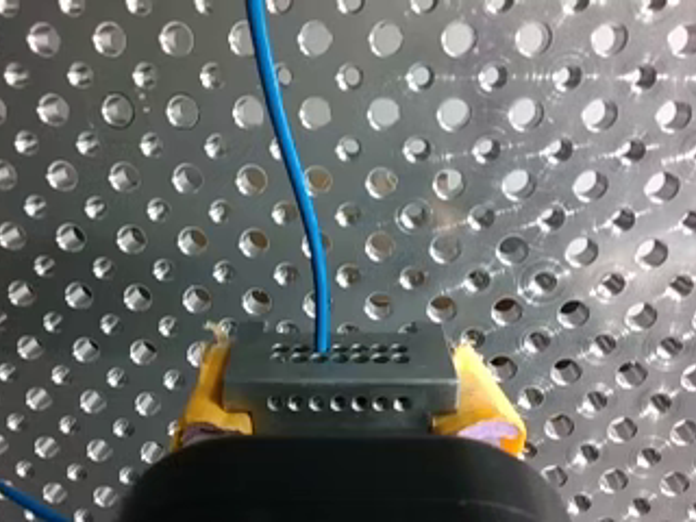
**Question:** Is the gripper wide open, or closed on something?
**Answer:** Closed on something

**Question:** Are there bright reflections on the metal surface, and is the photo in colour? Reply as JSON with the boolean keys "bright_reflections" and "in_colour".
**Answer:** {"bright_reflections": true, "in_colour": true}

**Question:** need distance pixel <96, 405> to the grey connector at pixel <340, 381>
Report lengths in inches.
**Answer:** About 5.9 inches.

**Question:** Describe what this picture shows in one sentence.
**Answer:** A gripper with yellow-orange covered fingers holds a dark grey block with rows of small holes and a blue cable at its top, in front of a shiny metal surface full of round holes.

